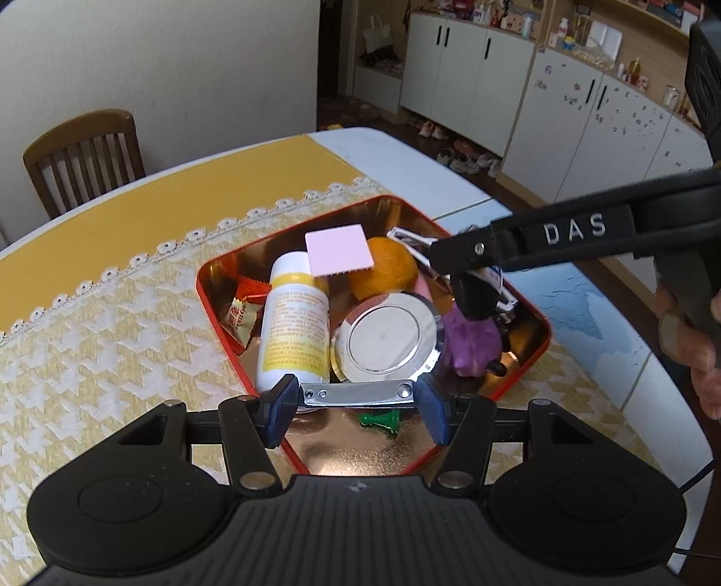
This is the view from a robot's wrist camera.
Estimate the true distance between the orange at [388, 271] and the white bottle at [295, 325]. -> about 0.077 metres
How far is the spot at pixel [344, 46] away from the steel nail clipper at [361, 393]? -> about 3.150 metres
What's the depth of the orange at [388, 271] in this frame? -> about 0.236 metres
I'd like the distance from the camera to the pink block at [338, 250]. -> about 0.230 metres
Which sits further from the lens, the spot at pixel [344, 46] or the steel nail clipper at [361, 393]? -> the spot at pixel [344, 46]
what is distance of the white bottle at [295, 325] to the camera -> about 0.202 metres
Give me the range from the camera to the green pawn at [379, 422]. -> about 0.204 metres
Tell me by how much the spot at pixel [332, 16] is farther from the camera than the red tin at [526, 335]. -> about 1.865 metres
